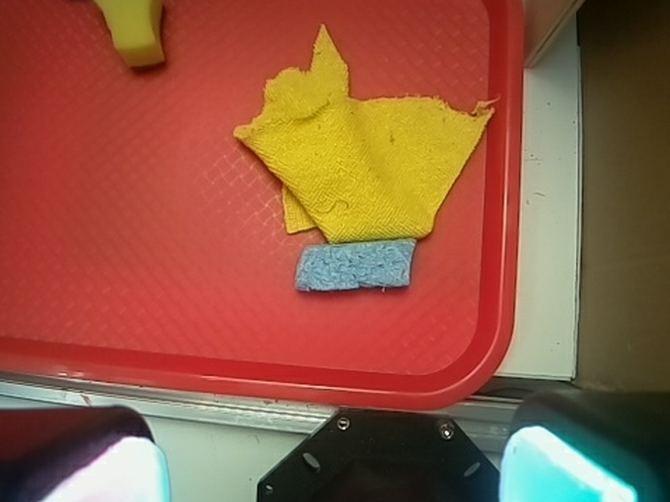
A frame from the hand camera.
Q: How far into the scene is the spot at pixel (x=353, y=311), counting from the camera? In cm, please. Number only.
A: 32.0
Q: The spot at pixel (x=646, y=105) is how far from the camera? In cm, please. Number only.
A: 27.0
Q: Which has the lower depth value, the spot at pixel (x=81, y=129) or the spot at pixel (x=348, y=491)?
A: spot at pixel (x=348, y=491)
